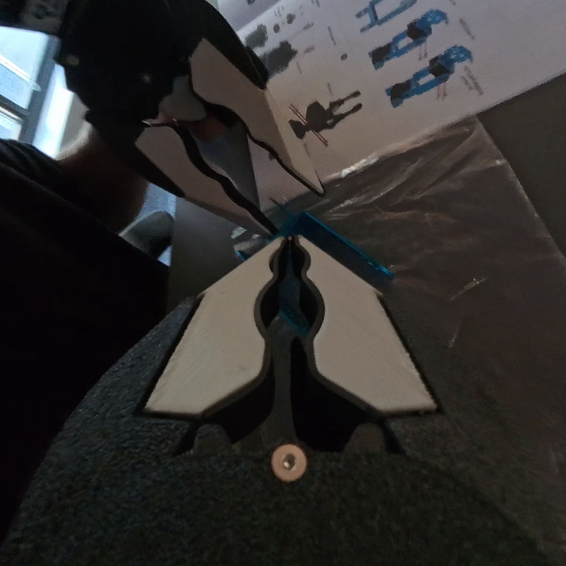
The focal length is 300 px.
Judging by depth only, is the surface at (216, 35) nearer to the viewer than the surface at (381, 155)? (Y/N)
Y
The surface at (308, 535) vs the surface at (174, 11), which is nearer the lens?
The surface at (308, 535)
Is the surface at (64, 19) more distant from the camera than 27 cm? (Y/N)
N
Let me know the depth of the surface at (334, 238).
18.7 cm
From this vantage point, how far off is the surface at (106, 92)?
16.7 cm
How far does the surface at (308, 535) sit from the surface at (334, 238)?
15.8 cm
How far is the surface at (216, 35) away from the surface at (381, 155)?
11.6 cm
